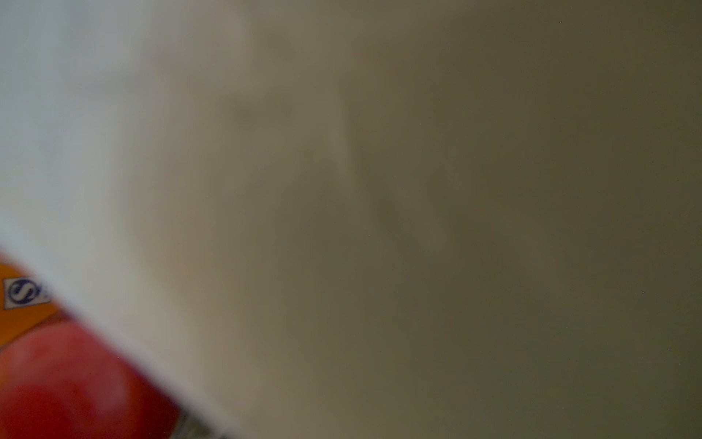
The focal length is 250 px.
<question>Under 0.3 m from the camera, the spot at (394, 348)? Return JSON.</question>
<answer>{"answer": true}</answer>
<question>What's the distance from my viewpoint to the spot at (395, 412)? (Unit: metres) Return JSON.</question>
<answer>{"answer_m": 0.192}</answer>
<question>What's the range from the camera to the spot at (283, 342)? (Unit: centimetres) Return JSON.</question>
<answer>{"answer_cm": 14.5}</answer>
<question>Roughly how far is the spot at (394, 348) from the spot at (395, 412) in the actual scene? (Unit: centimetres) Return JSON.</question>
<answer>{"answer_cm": 9.0}</answer>
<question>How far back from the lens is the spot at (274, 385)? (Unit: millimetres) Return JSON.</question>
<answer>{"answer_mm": 71}</answer>
